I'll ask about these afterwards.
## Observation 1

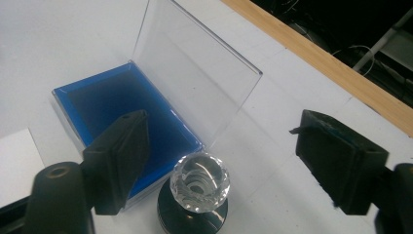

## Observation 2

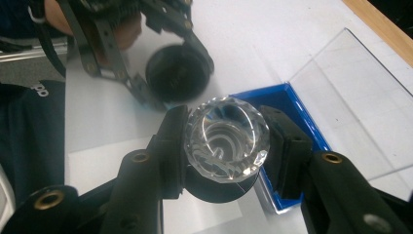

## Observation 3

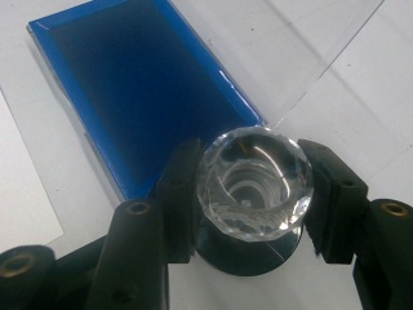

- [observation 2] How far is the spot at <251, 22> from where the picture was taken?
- Around 0.353 metres
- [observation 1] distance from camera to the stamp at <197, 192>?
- Around 0.118 metres
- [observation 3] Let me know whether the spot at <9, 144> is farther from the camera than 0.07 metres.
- Yes
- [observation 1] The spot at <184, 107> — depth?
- Around 0.236 metres
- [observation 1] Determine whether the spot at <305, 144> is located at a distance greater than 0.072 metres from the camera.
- Yes
